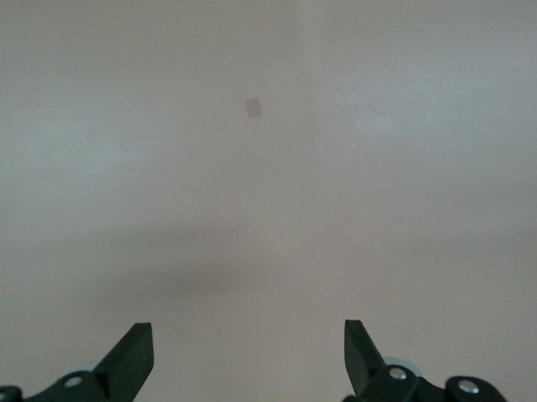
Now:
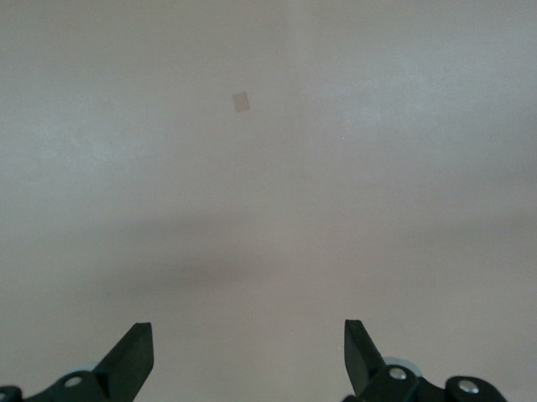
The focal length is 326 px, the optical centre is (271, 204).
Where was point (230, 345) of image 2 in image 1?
[234, 351]
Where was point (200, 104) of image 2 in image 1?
[212, 108]
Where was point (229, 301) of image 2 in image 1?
[234, 306]
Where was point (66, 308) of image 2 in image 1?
[70, 309]
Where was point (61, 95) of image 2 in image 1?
[75, 95]
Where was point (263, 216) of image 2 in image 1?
[271, 221]
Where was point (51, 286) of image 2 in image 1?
[56, 286]
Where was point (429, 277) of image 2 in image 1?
[436, 287]
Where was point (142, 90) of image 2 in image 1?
[155, 93]
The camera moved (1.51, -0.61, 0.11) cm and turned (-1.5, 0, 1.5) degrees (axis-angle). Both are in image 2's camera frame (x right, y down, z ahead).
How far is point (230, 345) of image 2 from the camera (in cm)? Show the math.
In image 1: (234, 351)
Lens distortion: small
Without the rotation = (234, 351) rotated by (1.5, 0, -1.5) degrees = (238, 342)
Disparity in x = 238 - 230 = 8 px, too small to triangulate
Depth ~ 60.4 cm
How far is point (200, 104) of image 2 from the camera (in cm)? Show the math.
In image 1: (212, 108)
Lens distortion: small
Without the rotation = (212, 108) rotated by (1.5, 0, -1.5) degrees = (209, 100)
Disparity in x = 209 - 200 = 9 px, too small to triangulate
Depth ~ 53.2 cm
